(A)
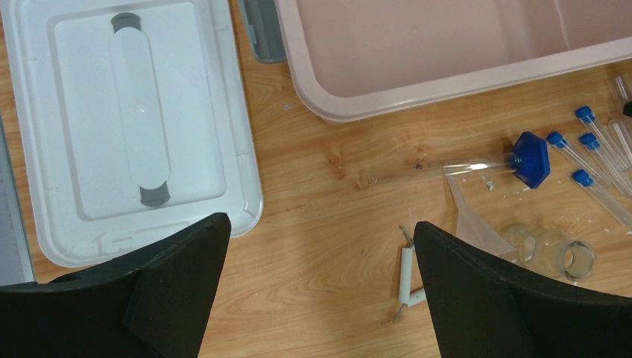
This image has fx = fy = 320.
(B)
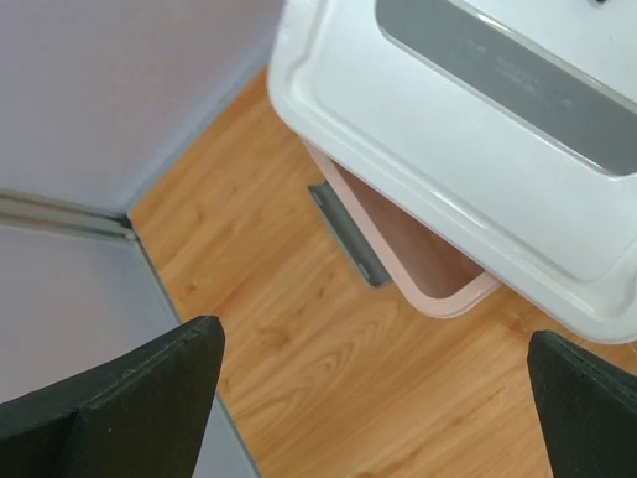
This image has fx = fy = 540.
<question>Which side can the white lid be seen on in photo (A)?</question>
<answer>Left</answer>
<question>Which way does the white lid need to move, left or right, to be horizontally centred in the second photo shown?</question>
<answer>Left</answer>
